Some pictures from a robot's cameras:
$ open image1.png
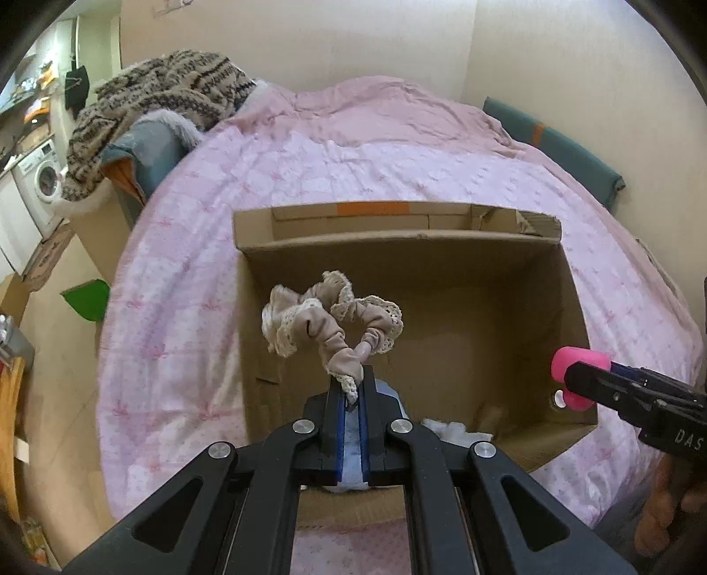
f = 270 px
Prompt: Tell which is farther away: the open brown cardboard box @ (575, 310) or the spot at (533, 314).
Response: The spot at (533, 314) is further.

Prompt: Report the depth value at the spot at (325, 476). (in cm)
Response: Its depth is about 7 cm.

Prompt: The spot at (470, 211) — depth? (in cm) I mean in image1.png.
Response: Its depth is about 37 cm.

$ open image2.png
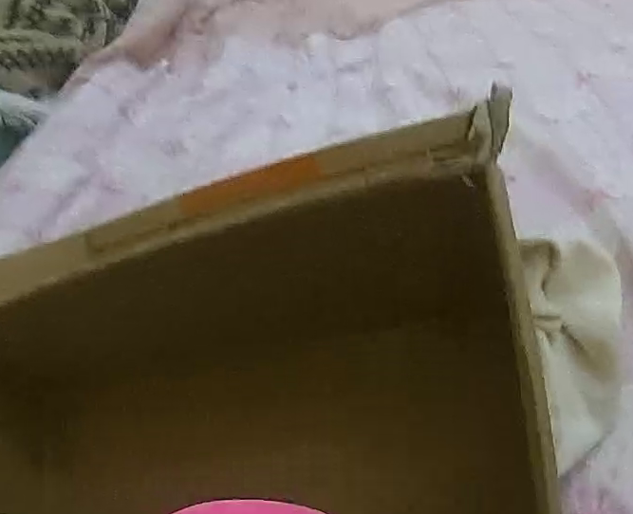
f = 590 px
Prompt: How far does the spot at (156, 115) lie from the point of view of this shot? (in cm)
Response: Roughly 72 cm.

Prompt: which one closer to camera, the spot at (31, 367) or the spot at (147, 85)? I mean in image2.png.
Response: The spot at (31, 367) is nearer the lens.

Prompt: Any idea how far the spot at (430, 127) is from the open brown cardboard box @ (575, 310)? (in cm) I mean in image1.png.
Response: Approximately 109 cm.

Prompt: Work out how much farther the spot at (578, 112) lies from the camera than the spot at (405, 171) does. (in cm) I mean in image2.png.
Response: Around 28 cm deeper.

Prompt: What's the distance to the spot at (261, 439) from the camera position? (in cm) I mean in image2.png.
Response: Looks like 27 cm.

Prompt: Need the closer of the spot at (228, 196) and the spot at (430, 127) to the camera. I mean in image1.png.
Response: The spot at (228, 196) is in front.

